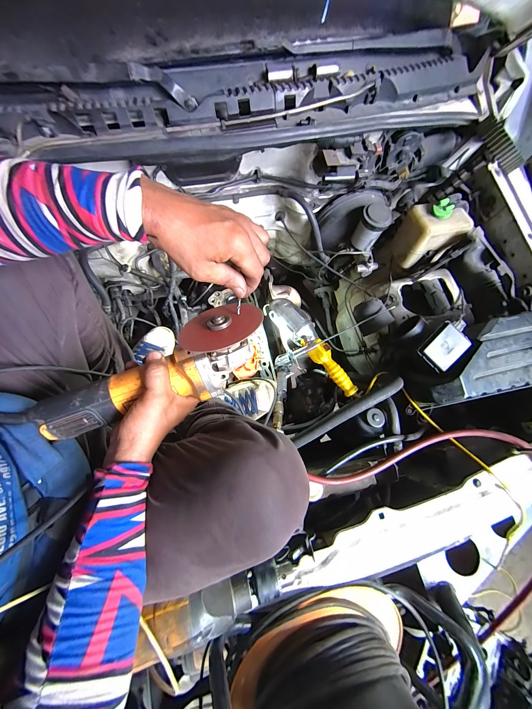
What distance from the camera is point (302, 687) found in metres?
0.312

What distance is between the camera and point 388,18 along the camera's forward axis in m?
0.460

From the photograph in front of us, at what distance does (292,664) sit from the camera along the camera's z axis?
0.332 m

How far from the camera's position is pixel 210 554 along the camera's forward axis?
0.681 feet

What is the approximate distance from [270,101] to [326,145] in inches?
5.23

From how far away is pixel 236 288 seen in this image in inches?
11.20

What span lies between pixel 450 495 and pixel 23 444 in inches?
24.56

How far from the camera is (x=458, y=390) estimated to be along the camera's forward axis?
421 mm

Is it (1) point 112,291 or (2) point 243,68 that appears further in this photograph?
(1) point 112,291

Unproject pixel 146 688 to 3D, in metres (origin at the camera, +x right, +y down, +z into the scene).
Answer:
(-0.269, 0.754, 0.551)

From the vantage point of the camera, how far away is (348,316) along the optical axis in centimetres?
81.6

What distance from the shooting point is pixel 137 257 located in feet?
2.337

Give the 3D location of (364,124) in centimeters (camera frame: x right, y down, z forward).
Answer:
(18.9, -44.0, 46.7)

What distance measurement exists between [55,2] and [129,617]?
0.803 metres

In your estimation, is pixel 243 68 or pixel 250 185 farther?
pixel 250 185

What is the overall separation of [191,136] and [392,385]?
56.6cm

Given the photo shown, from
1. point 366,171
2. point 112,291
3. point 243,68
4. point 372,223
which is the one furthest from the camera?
point 112,291

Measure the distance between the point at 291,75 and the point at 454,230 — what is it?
43.6cm

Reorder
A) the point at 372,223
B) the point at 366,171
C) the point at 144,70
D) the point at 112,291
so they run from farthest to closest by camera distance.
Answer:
the point at 112,291 → the point at 372,223 → the point at 366,171 → the point at 144,70

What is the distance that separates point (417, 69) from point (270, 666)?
1029 millimetres

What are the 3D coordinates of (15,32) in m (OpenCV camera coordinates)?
(-0.390, -0.502, 0.381)

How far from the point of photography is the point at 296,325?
612 mm

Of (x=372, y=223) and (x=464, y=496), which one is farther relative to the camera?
(x=372, y=223)
